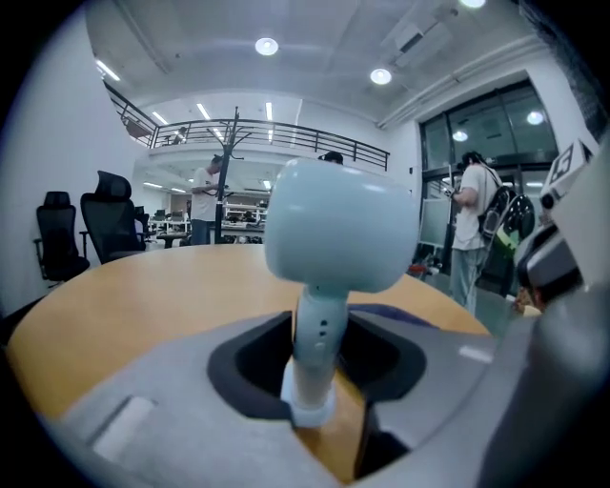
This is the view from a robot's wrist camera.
The distance from the camera to the spot at (x=417, y=172) is 9.8 feet.
The distance from the camera to the spot at (x=179, y=235) is 14.1 feet.
The distance from the camera to the spot at (x=313, y=125) is 10.7 feet.
The distance from the camera to the spot at (x=204, y=229) is 5.0 feet.
The distance from the camera to the spot at (x=225, y=230) is 4.6 feet.
The distance from the camera to the spot at (x=259, y=295) is 0.8 feet.
The spot at (x=347, y=125) has a depth from the camera of 11.3 feet.
The actual distance between the spot at (x=204, y=229) and the fan @ (x=337, y=223) is close to 6.5 feet.
